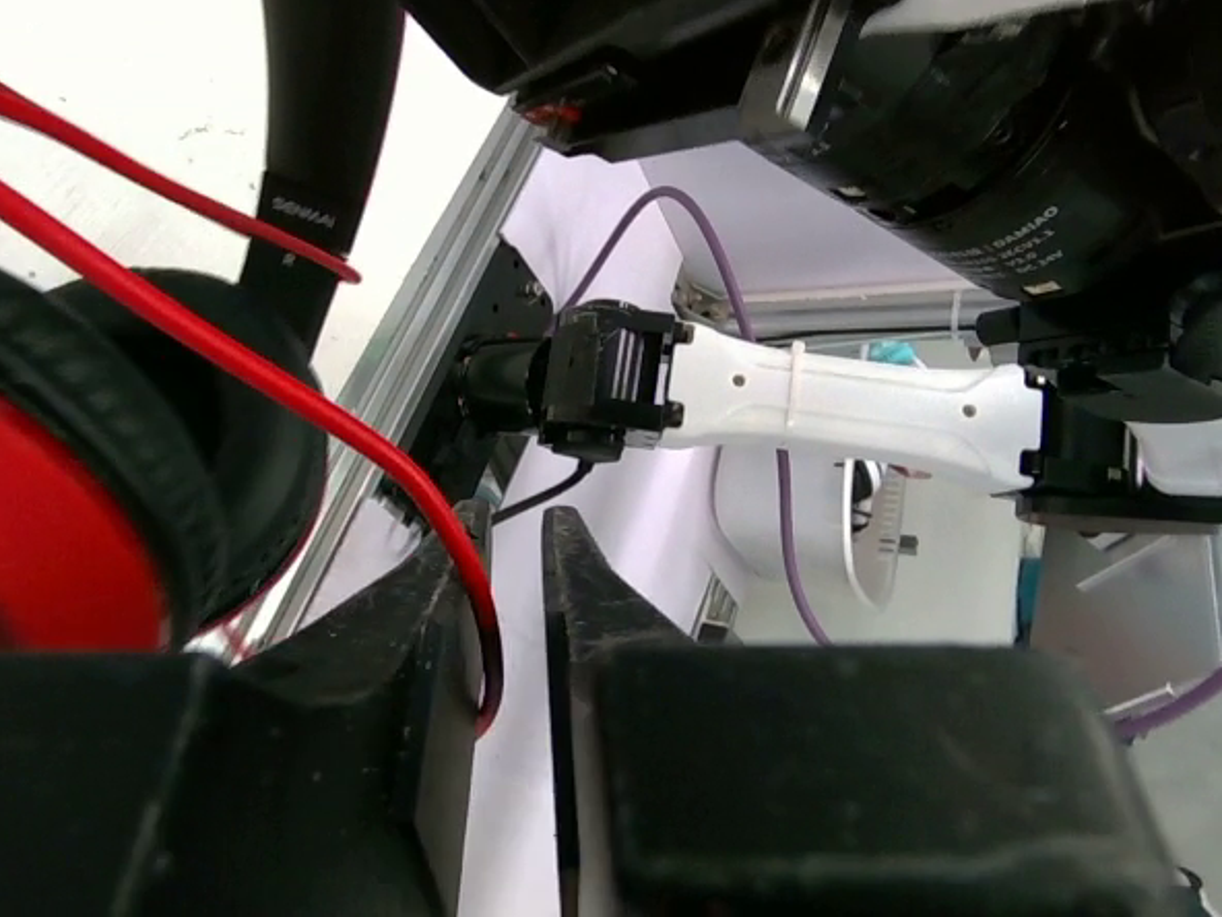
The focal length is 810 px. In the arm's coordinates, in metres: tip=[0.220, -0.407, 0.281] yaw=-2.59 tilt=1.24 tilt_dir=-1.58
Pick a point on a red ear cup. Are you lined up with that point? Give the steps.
Red ear cup: pixel (17, 374)
Where the gripper would land if lowered vertically: (308, 509)
Error right in the image ≈ -0.074 m
Error up in the image ≈ 0.022 m
Image right, in the arm's axes = (cos(yaw), sin(yaw)) = (cos(-2.59), sin(-2.59)) = (-0.852, -0.524)
Image up, in the arm's axes = (-sin(yaw), cos(yaw)) = (0.524, -0.852)
Move = error right × image right + error up × image up = -0.074 × (-0.852, -0.524) + 0.022 × (0.524, -0.852) = (0.075, 0.020) m
New position = tip + move = (0.220, -0.407) + (0.075, 0.020) = (0.295, -0.387) m
Distance to move = √(0.075² + 0.020²) = 0.078 m
Lined up (within 0.02 m)? 0.078 ≥ 0.02, so no
